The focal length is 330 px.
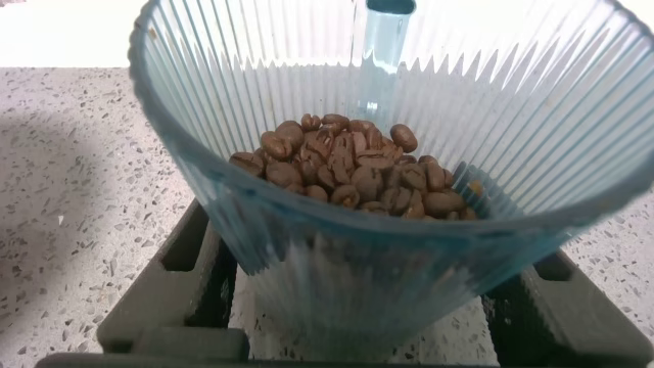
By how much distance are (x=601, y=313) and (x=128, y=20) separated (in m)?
0.259

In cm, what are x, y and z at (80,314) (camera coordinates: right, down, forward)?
(-9.3, 4.8, 12.5)

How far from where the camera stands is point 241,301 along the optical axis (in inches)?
5.17

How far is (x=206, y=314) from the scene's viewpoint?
76 millimetres

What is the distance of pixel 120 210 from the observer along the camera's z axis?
0.153m

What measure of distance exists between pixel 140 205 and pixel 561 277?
16.3 cm

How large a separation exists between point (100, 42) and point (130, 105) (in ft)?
0.175

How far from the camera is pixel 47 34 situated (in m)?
0.204

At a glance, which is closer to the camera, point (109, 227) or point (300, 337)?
point (300, 337)

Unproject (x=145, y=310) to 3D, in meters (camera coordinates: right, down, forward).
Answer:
(-0.037, 0.025, 0.068)

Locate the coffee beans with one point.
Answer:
(358, 169)

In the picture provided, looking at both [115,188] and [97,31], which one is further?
[97,31]

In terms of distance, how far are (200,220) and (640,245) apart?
197 mm

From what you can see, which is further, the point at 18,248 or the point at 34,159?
the point at 34,159

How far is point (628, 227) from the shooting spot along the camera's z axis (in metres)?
0.163

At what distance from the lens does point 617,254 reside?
15.3cm

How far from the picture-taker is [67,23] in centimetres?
20.1

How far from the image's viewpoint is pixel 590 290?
74mm
